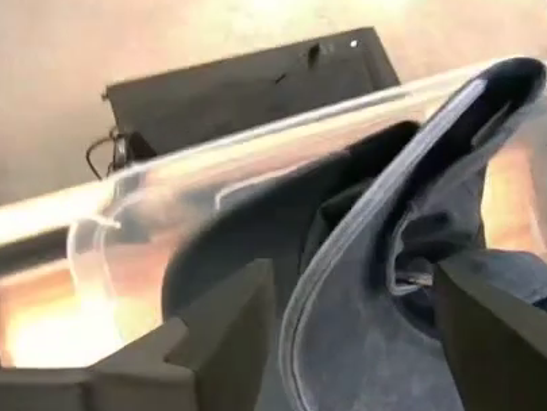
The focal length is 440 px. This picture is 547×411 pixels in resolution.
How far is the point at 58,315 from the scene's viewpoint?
0.32 metres

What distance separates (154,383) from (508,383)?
2.30 inches

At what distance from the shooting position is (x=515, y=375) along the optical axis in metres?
0.07

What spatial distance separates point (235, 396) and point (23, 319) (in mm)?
293

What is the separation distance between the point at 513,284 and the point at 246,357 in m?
0.18

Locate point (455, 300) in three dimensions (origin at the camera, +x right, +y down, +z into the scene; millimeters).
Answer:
(39, 20, 89)

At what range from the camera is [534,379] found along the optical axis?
63 millimetres

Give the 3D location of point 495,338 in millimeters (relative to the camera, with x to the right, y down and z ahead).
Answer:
(40, 24, 74)

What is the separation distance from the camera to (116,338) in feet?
1.02

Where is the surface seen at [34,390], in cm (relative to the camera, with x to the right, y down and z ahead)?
(-1.9, 1.5, 3.7)

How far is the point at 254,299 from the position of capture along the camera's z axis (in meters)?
0.08

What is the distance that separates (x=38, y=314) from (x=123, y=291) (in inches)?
2.32

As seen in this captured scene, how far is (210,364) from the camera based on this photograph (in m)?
0.06

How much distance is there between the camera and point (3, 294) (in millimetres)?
316

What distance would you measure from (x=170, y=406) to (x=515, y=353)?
5.4 centimetres

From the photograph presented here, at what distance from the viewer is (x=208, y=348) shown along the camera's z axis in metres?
0.06

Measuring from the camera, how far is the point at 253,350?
0.09 m
